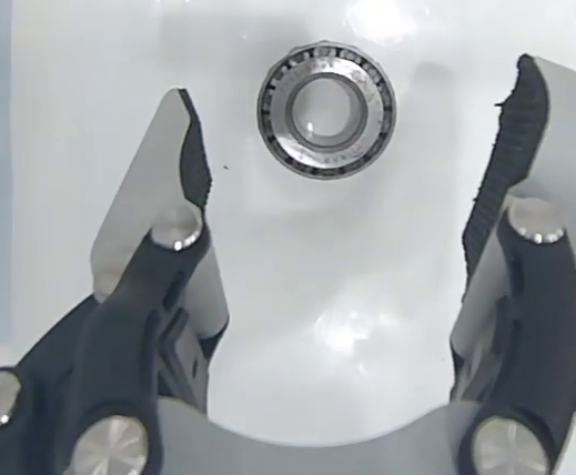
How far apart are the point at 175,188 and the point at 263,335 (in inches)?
3.73

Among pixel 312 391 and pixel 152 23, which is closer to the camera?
pixel 152 23

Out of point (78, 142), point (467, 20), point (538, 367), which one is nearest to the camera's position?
point (538, 367)

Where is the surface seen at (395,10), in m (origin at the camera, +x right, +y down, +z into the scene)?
(0.030, -0.065, 0.144)

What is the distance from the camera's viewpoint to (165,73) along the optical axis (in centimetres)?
15.5

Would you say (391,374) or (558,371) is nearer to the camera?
(558,371)

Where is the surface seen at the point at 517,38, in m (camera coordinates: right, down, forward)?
(0.068, -0.057, 0.144)

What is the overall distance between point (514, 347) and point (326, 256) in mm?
104

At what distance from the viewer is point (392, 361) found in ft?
0.61

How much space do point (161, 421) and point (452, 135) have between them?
11.8cm

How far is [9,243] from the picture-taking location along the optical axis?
0.18 m

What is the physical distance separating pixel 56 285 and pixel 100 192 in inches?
1.36

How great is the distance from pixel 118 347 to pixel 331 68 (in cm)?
9.2

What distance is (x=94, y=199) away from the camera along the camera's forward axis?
171 millimetres

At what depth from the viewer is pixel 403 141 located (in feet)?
0.52

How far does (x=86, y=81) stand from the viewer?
0.517ft

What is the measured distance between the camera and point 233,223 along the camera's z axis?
171mm

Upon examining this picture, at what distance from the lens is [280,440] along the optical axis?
197 mm

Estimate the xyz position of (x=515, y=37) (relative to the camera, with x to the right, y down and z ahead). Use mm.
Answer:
(67, -58, 144)

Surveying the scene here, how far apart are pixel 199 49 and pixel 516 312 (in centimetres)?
11.7

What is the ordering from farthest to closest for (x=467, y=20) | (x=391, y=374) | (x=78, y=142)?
(x=391, y=374)
(x=78, y=142)
(x=467, y=20)

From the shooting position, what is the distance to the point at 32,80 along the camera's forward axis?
15.9 cm
